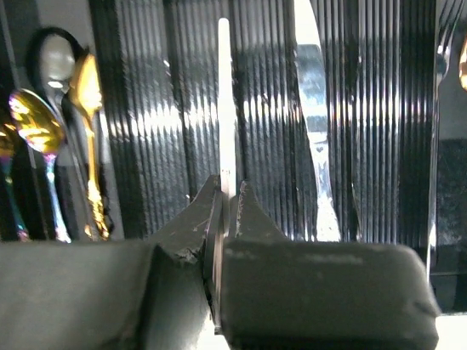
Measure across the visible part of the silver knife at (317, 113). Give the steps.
Physical span: about 1.7 cm
Opposite edges: (303, 115), (326, 113)
Span in pixels = sqrt((326 - 303)^2 + (115 - 113)^2) = 23 px
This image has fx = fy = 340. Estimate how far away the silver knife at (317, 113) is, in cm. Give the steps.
Distance from the camera = focal length * physical span / span in pixels = 340 * 1.7 / 23 = 25.1 cm
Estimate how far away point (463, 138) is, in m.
0.259
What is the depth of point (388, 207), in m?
0.270
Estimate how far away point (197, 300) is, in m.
0.062
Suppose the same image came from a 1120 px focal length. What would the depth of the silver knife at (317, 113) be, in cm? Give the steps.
Distance from the camera = focal length * physical span / span in pixels = 1120 * 1.7 / 23 = 82.8 cm
